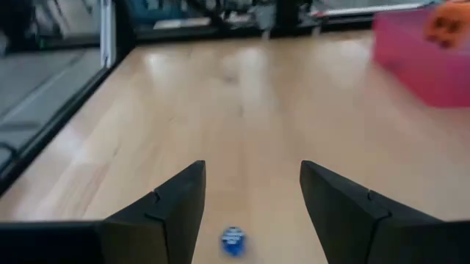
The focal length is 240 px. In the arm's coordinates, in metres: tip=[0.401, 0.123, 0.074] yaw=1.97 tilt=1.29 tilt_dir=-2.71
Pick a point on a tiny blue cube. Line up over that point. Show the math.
Tiny blue cube: pixel (233, 234)
Going straight down, the gripper lands at: (262, 260)
Gap right in the image ≈ -0.018 m
Gap up in the image ≈ 0.012 m
Image right, in the arm's axes = (cos(yaw), sin(yaw)) = (cos(1.97), sin(1.97)) = (-0.389, 0.921)
Image up, in the arm's axes = (-sin(yaw), cos(yaw)) = (-0.921, -0.389)
Move = gap right × image right + gap up × image up = -0.018 × (-0.389, 0.921) + 0.012 × (-0.921, -0.389) = (-0.004, -0.021) m
Goal = tip + move = (0.401, 0.123) + (-0.004, -0.021) = (0.397, 0.102) m
Length of the move = √((-0.004)² + (-0.021)²) = 0.021 m
Lined up before moving (within 0.02 m)? 0.021 ≥ 0.02, so no
